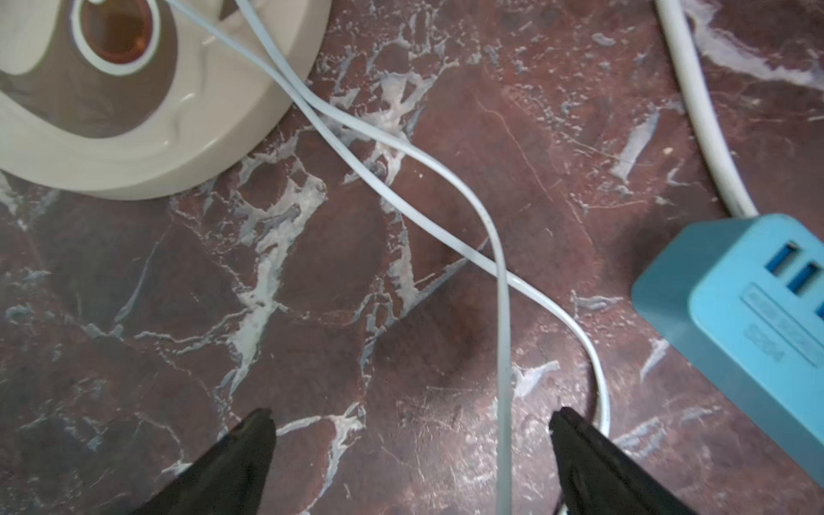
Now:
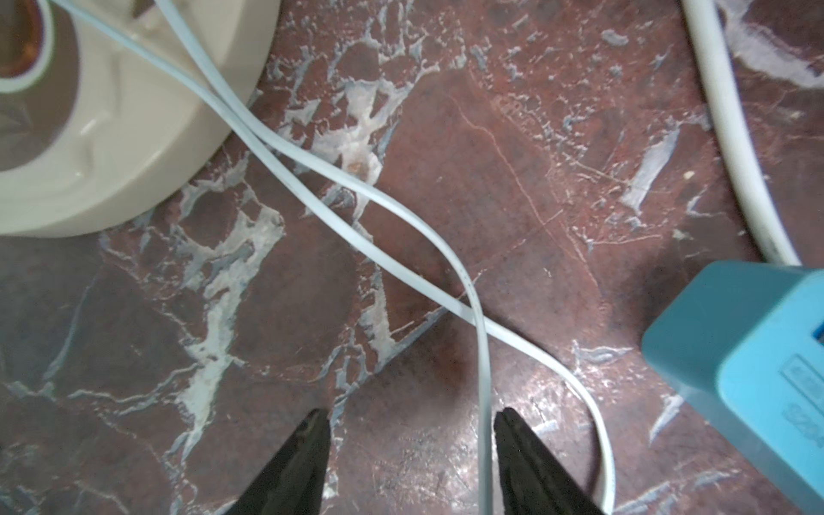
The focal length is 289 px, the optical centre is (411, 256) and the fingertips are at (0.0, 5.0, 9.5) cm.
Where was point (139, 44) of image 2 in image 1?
[227, 36]
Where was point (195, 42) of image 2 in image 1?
[267, 36]
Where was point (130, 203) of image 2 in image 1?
[199, 170]
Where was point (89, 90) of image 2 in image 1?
[182, 75]
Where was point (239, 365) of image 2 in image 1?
[283, 310]
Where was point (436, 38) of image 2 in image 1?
[456, 40]
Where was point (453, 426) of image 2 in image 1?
[468, 364]
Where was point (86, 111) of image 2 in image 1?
[178, 92]
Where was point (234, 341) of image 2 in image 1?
[279, 290]
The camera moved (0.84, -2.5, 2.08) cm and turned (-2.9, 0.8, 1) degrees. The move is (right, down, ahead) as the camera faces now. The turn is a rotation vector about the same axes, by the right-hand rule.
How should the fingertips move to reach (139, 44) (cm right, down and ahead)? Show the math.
Match in image 1: (227, 36)
Lens distortion: small
Corrected for the turn = (227, 36) rotated by (2.9, -0.8, -1) degrees = (209, 13)
Shift in x = 209 - 139 = 70 px
Pixels from centre = 209 - 411 = -202 px
Depth = (focal length * move right - pixels from centre * move ahead) / shift = (289 * 0.84 - (-202) * 2.08) / 70 = (242.76 - (-420.16)) / 70 = 662.92 / 70 = 9.5 cm
Right of the camera ~ -9.0 cm
Down from the camera ~ -6.5 cm
Offset = (right, down, depth) - fingertips = (-9.0, -6.5, 9.5) - (0.0, 5.0, 9.5) = (-9.0, -11.5, 0.0) cm
Is that point where the fingertips would close? no
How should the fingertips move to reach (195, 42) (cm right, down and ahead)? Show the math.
Match in image 1: (267, 36)
Lens distortion: small
Corrected for the turn = (267, 36) rotated by (2.9, -0.8, -1) degrees = (252, 13)
Shift in x = 252 - 195 = 57 px
Pixels from centre = 252 - 411 = -159 px
Depth = (focal length * move right - pixels from centre * move ahead) / shift = (289 * 0.84 - (-159) * 2.08) / 57 = (242.76 - (-330.72)) / 57 = 573.48 / 57 = 10.1 cm
Right of the camera ~ -7.6 cm
Down from the camera ~ -7.0 cm
Offset = (right, down, depth) - fingertips = (-7.6, -7.0, 10.1) - (0.0, 5.0, 9.5) = (-7.6, -12.0, 0.6) cm
Is that point where the fingertips would close? no
